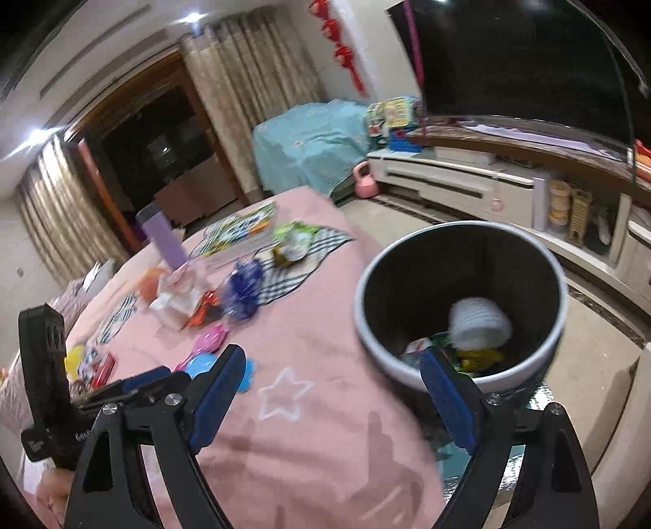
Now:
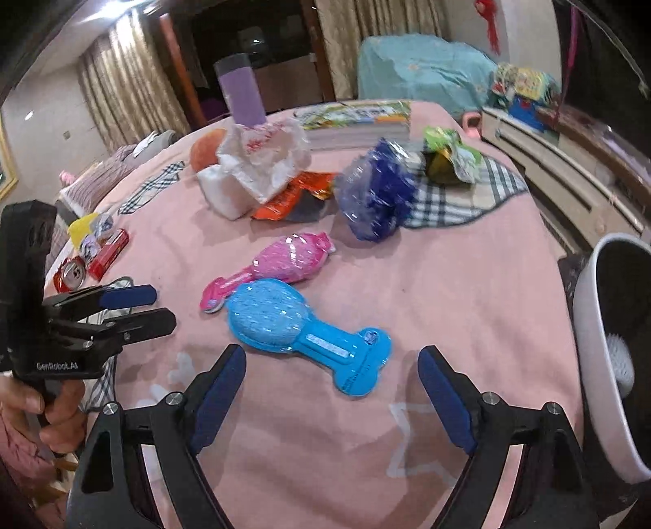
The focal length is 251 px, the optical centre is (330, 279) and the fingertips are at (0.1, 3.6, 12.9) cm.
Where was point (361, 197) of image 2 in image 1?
[231, 299]
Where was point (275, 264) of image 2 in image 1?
[203, 346]
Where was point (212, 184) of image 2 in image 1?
[160, 312]
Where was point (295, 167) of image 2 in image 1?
[201, 290]
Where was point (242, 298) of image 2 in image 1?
[192, 367]
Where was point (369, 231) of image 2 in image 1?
[241, 315]
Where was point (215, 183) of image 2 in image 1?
[161, 311]
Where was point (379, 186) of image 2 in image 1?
[235, 291]
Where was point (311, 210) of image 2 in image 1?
[217, 311]
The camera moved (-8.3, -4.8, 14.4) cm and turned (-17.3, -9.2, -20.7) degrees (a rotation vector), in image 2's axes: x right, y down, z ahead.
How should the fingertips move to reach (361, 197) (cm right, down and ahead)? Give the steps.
Same point in image 1: (231, 299)
Lens distortion: too large to triangulate
Depth by eye: about 15.7 cm
Right of the camera: about 2.0 cm
Down from the camera: about -5.3 cm
From the fingertips = (right, down, depth) - fingertips = (2.0, -5.3, 15.7) - (0.1, 3.6, 12.9) = (1.9, -8.9, 2.8) cm
Would closing now pinch that exact spot? no
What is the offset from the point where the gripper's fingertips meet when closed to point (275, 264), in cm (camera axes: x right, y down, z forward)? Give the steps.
Same point in image 1: (203, 346)
Lens distortion: too large to triangulate
Depth by eye: about 16.6 cm
Right of the camera = (x - centre x) * depth / focal length = (275 - 330) * 16.6 / 251 = -3.6 cm
Down from the camera = (y - centre y) * depth / focal length = (264 - 279) * 16.6 / 251 = -1.0 cm
From the fingertips = (right, down, depth) - fingertips = (-3.6, -1.0, 16.6) - (0.1, 3.6, 12.9) = (-3.7, -4.6, 3.7) cm
Would closing now pinch that exact spot? no
